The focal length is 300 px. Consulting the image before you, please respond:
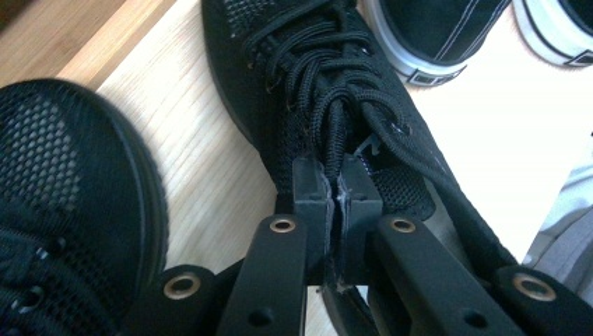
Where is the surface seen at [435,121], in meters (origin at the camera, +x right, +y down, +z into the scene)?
(0.095, -0.033, 0.208)

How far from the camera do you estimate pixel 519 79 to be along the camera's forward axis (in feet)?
0.705

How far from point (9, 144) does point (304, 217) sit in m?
0.150

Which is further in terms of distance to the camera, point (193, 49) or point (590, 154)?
point (590, 154)

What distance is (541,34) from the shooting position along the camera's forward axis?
20.6cm

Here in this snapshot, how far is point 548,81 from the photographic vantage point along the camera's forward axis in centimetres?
21.5

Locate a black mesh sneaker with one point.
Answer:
(315, 77)

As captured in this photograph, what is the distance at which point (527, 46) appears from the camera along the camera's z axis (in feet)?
0.718

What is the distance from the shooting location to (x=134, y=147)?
0.579 feet

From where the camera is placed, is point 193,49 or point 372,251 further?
point 193,49

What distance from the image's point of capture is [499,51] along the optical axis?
8.59 inches

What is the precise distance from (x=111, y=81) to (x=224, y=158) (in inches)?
3.82

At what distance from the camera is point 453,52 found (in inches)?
6.83

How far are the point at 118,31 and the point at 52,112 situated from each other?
0.289 feet

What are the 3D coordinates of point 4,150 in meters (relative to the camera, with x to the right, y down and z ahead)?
(-0.135, -0.008, 0.140)

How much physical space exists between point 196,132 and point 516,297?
0.624ft

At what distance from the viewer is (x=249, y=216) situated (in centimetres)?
19.5

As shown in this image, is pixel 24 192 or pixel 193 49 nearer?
pixel 24 192
